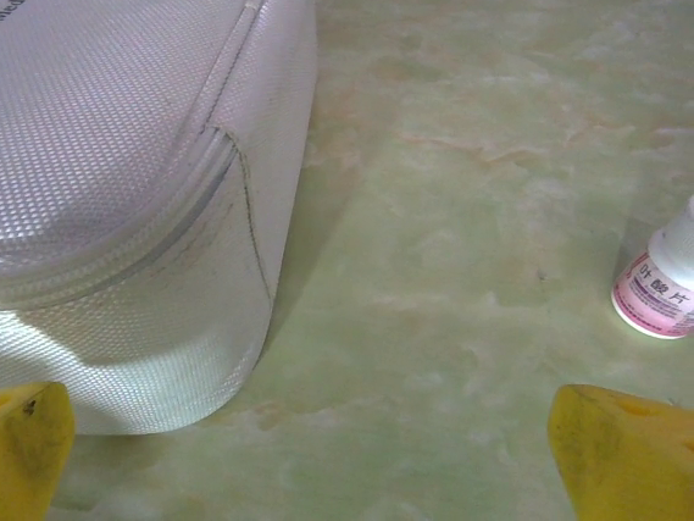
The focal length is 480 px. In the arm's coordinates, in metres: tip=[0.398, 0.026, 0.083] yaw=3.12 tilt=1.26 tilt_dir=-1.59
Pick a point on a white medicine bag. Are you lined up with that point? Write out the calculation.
White medicine bag: at (72, 155)
Going straight down, the gripper lands at: (313, 480)
Offset right in the picture: about -0.052 m
Offset up in the picture: about 0.040 m
Picture right, in the arm's axes = (cos(yaw), sin(yaw)) = (cos(3.12), sin(3.12)) = (-1.000, 0.022)
Picture up, in the arm's axes = (-sin(yaw), cos(yaw)) = (-0.022, -1.000)
Move = offset right * picture right + offset up * picture up = -0.052 * (-1.000, 0.022) + 0.040 * (-0.022, -1.000) = (0.051, -0.041) m
Target = tip + move = (0.398, 0.026) + (0.051, -0.041) = (0.449, -0.015) m
Distance to move = sqrt(0.051^2 + (-0.041)^2) = 0.065 m
Lined up (within 0.02 m)? 0.065 >= 0.02, so no
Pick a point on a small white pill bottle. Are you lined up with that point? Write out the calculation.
Small white pill bottle: at (655, 283)
Going straight down, the gripper lands at: (313, 480)
Offset right in the picture: about 0.116 m
Offset up in the picture: about 0.055 m
Picture right, in the arm's axes = (cos(yaw), sin(yaw)) = (cos(3.12), sin(3.12)) = (-1.000, 0.022)
Picture up, in the arm's axes = (-sin(yaw), cos(yaw)) = (-0.022, -1.000)
Move = offset right * picture right + offset up * picture up = 0.116 * (-1.000, 0.022) + 0.055 * (-0.022, -1.000) = (-0.117, -0.052) m
Target = tip + move = (0.398, 0.026) + (-0.117, -0.052) = (0.281, -0.026) m
Distance to move = sqrt((-0.117)^2 + (-0.052)^2) = 0.128 m
Lined up (within 0.02 m)? 0.128 >= 0.02, so no
